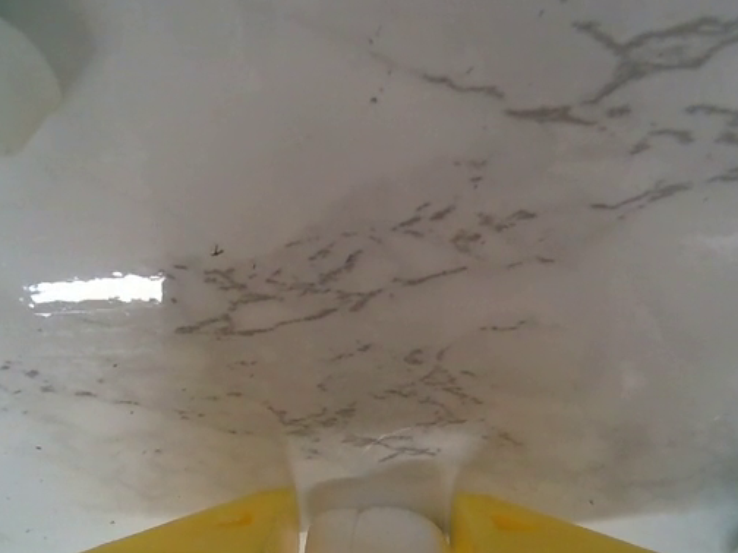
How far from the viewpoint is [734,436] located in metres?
0.08

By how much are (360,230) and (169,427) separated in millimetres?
42

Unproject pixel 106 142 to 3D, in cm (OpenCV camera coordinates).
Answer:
(-2.8, -1.4, 6.1)

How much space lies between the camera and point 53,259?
0.07 meters

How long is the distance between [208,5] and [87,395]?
0.178 feet

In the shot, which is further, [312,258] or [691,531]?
[691,531]

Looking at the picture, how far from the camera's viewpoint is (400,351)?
0.246 feet

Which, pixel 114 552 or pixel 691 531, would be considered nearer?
pixel 114 552

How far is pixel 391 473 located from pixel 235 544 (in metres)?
0.03

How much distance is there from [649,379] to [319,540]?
0.178ft

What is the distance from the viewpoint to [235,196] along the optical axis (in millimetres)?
64

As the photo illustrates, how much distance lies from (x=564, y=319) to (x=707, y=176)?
2.3 centimetres

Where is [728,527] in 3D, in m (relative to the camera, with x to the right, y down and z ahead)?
(0.059, 0.041, 0.092)

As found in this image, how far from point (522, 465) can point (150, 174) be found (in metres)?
0.07

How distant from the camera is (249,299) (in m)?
0.07

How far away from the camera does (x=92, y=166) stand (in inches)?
2.47

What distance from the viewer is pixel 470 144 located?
2.41 inches

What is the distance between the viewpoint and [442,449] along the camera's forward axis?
0.08 metres

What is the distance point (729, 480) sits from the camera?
0.09 meters

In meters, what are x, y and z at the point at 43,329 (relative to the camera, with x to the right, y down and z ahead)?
(-0.042, 0.007, 0.074)
